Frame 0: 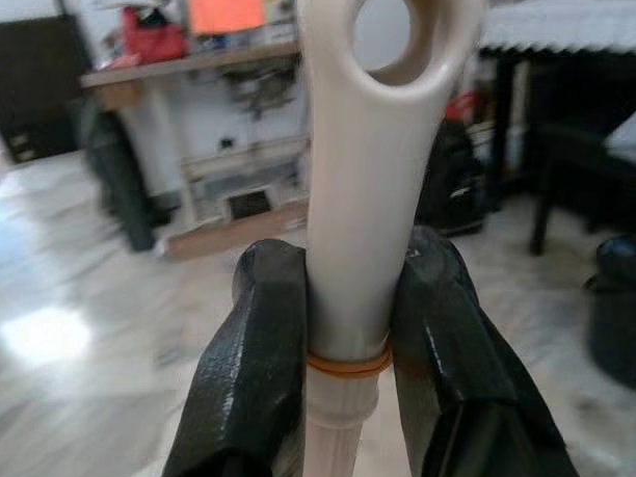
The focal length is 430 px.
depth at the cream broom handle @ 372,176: 0.070m
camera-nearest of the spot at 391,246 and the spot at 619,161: The spot at 391,246
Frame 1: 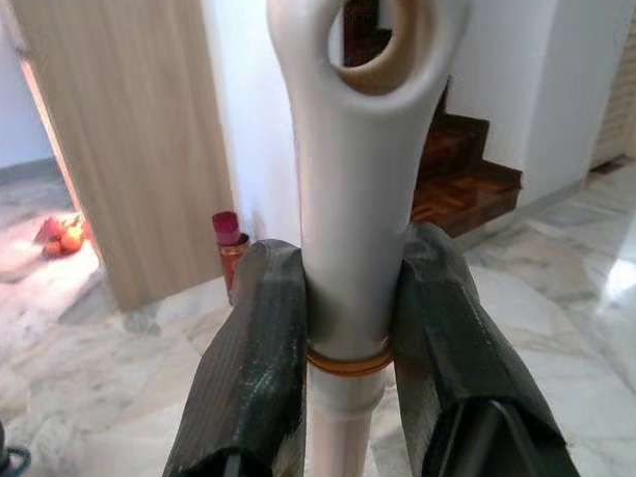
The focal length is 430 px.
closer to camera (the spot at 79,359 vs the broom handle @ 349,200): The broom handle @ 349,200
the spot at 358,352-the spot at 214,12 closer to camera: The spot at 358,352
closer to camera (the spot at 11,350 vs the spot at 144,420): The spot at 144,420
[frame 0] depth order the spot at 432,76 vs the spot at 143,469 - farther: The spot at 143,469
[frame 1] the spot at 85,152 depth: 1.123m
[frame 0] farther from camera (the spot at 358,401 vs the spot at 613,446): The spot at 613,446
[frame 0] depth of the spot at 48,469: 0.931m
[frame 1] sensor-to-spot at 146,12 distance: 1.065m
